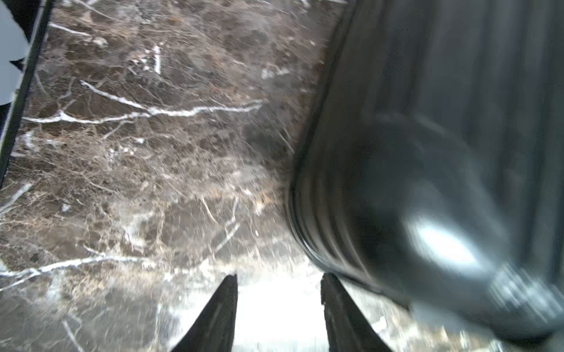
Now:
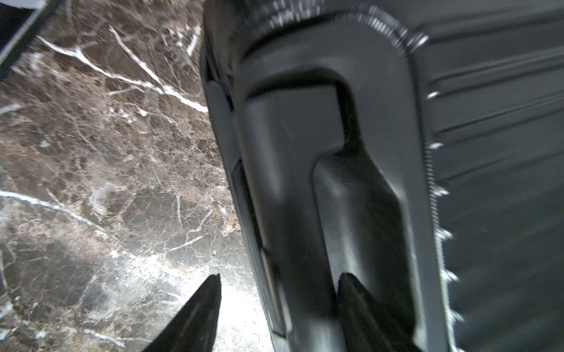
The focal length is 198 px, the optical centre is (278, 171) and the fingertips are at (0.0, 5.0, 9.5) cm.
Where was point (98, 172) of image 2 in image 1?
[122, 210]
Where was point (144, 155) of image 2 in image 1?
[157, 176]
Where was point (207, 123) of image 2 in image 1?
[200, 123]
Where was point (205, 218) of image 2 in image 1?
[235, 207]
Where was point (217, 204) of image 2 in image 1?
[240, 190]
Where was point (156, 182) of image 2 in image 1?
[178, 195]
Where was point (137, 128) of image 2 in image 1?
[141, 156]
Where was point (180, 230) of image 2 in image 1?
[217, 228]
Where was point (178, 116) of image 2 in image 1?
[172, 128]
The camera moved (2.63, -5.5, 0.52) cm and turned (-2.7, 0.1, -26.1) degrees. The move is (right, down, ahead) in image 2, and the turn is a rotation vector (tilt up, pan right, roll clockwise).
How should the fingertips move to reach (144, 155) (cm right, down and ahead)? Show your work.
Match in image 1: (157, 176)
Lens distortion: small
Without the rotation = (157, 176) rotated by (2.7, -0.1, 26.1) degrees = (168, 113)
Parallax in y = 113 - 155 = -42 px
Pixels from centre = 113 - 171 = -58 px
Depth = (focal length * move down - pixels from centre * move ahead) / parallax = (198 * (-5.5) - (-58) * 0.52) / (-42) = (-1089 - (-30.16)) / (-42) = -1058.84 / (-42) = 25.2 cm
Right of the camera = (x - centre x) * depth / focal length = (144 - 278) * 25.2 / 198 = -17.1 cm
Down from the camera = (y - centre y) * depth / focal length = (155 - 171) * 25.2 / 198 = -2.0 cm
Offset = (right, down, depth) - fingertips = (-17.1, -2.0, 25.2) - (0.0, 5.0, 9.5) = (-17.1, -7.0, 15.7) cm
Between the fingers? no
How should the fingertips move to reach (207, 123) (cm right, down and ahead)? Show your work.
Match in image 1: (200, 123)
Lens distortion: small
Without the rotation = (200, 123) rotated by (2.7, -0.1, 26.1) degrees = (230, 83)
Parallax in y = 83 - 123 = -40 px
Pixels from centre = 83 - 171 = -88 px
Depth = (focal length * move down - pixels from centre * move ahead) / parallax = (198 * (-5.5) - (-88) * 0.52) / (-40) = (-1089 - (-45.76)) / (-40) = -1043.24 / (-40) = 26.1 cm
Right of the camera: about -9.2 cm
Down from the camera: about -5.9 cm
Offset = (right, down, depth) - fingertips = (-9.2, -5.9, 26.1) - (0.0, 5.0, 9.5) = (-9.2, -10.9, 16.6) cm
Between the fingers? no
